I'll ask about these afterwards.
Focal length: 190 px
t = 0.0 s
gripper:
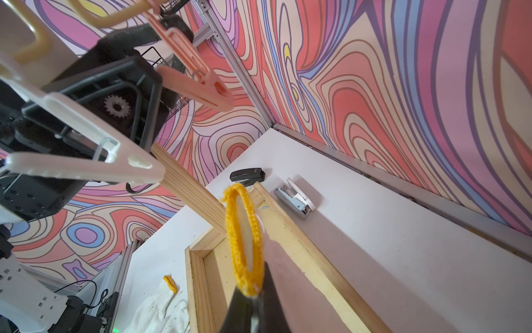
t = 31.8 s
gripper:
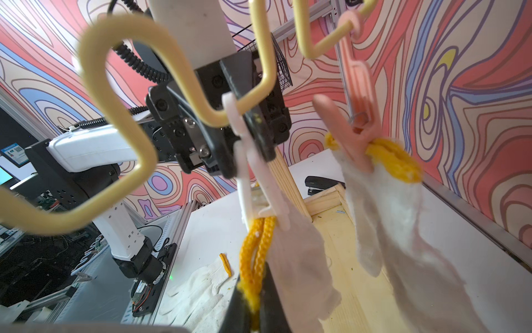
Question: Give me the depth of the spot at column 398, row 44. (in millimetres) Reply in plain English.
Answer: 390mm.

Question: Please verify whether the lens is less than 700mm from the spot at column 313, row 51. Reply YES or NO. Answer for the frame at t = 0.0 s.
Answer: YES

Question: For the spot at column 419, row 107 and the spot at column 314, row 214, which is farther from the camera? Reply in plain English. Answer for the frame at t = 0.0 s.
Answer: The spot at column 314, row 214 is further away.

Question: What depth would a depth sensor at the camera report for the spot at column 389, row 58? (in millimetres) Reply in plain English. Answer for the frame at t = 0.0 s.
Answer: It's 236mm away.

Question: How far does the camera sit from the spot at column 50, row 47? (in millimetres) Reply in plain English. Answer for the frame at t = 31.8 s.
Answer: Roughly 543mm from the viewpoint.

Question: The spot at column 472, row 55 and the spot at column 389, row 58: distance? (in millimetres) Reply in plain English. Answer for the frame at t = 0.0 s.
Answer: Close to 79mm.

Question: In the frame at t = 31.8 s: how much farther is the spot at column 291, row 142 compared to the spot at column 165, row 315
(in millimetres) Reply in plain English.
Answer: About 250mm.

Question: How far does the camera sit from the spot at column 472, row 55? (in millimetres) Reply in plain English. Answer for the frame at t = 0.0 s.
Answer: The spot at column 472, row 55 sits about 171mm away.

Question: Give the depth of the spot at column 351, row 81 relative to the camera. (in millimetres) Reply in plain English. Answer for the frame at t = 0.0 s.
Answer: Approximately 311mm.

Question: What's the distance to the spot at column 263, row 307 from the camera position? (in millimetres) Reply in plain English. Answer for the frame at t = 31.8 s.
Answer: 64mm, roughly.

